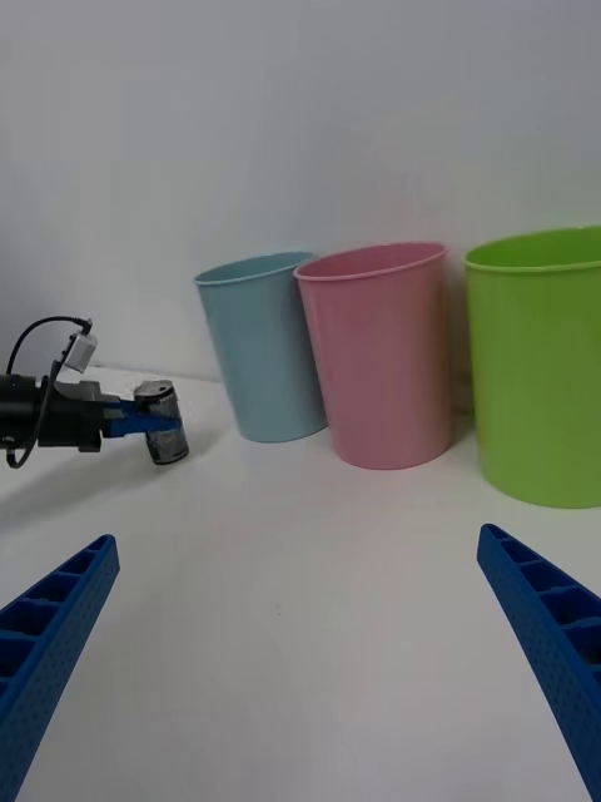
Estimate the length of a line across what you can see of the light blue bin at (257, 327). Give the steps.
Physical size ≈ 24.1 cm
Edges: (253, 258), (268, 441)
Apparent size = √((268 - 253)² + (441 - 258)²) = 184 px
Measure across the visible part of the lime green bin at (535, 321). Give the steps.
Physical size ≈ 24.0 cm
Edges: (533, 233), (533, 503)
Apparent size = 503 - 233 = 270 px
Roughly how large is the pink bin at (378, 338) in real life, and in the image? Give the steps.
Physical size ≈ 24.9 cm
Edges: (368, 247), (398, 468)
Apparent size = √((398 - 368)² + (468 - 247)²) = 223 px
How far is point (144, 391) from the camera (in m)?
0.576
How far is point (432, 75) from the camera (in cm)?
44.5
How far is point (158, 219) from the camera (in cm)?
76.2
